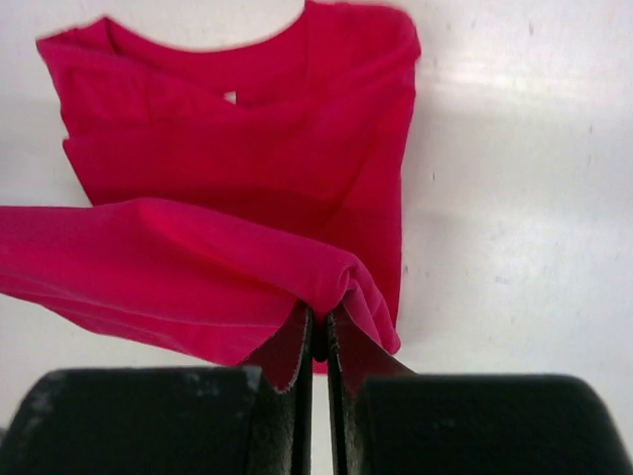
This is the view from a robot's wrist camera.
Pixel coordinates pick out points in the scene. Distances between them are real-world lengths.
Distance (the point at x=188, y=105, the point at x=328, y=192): 0.107 m
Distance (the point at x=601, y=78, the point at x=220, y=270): 0.220 m
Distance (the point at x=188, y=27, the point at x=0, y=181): 0.210 m
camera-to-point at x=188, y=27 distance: 0.251 m
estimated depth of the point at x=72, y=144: 0.279 m
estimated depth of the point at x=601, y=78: 0.207 m
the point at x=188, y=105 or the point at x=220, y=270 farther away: the point at x=188, y=105
